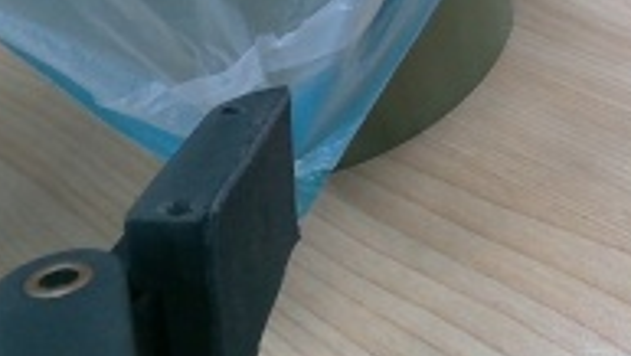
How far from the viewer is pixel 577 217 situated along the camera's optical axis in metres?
0.193

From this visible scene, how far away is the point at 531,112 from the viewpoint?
0.741 feet

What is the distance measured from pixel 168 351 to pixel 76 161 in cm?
23.1

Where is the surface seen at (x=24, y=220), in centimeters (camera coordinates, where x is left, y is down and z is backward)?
(10.3, 1.4, -28.1)

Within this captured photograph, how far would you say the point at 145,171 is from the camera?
27.6 centimetres

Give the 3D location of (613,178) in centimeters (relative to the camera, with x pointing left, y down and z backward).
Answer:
(-8.6, 0.0, -19.7)

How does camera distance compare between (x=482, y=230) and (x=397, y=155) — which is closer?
(x=482, y=230)

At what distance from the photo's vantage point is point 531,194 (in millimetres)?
204

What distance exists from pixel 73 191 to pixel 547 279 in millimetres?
180

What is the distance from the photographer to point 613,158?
0.202 m

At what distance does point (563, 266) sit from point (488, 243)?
2.3 cm

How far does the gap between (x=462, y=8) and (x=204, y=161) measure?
16.0 cm

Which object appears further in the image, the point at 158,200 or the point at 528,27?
the point at 528,27

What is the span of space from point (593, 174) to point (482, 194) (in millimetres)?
33

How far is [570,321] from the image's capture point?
0.174m

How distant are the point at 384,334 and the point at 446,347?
0.018 m

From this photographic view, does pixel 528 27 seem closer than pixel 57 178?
Yes

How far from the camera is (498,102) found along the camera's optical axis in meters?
0.234

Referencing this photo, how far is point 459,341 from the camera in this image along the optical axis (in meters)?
0.182

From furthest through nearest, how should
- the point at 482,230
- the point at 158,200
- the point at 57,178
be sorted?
the point at 57,178
the point at 482,230
the point at 158,200

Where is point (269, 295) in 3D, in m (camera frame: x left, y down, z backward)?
(0.005, 0.015, -0.097)

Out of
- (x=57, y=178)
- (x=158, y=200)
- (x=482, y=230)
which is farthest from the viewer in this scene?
(x=57, y=178)

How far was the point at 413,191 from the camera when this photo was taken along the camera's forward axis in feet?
0.730
